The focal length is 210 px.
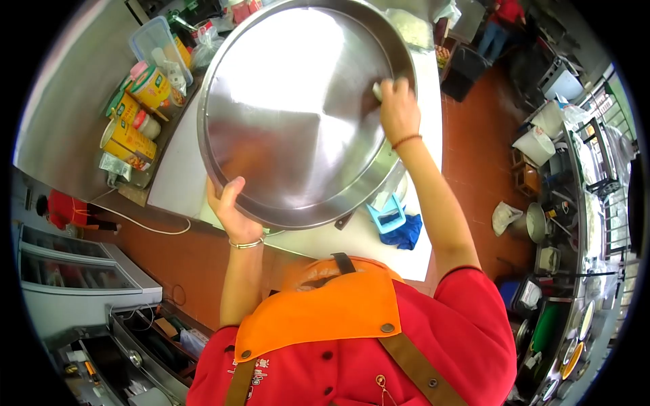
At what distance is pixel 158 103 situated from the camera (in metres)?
0.393

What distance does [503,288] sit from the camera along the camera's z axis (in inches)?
44.08

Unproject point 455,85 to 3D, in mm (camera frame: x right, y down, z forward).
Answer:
(1280, -1194, 1521)

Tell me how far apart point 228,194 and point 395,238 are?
533 mm

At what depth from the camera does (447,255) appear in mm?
322

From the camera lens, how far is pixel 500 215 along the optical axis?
1279 mm

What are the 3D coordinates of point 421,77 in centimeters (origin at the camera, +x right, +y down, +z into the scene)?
(47.5, -64.4, 82.2)

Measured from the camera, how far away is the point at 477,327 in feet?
0.540

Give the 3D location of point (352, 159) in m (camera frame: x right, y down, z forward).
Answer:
(0.057, -0.103, 0.463)

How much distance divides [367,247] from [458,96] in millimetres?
1992

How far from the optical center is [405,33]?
82.0 cm

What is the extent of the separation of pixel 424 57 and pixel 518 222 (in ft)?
5.078

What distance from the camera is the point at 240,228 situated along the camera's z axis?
0.282 metres

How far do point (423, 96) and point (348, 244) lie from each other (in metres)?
0.748

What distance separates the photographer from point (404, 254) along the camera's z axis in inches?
25.15

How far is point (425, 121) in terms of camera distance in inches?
30.08
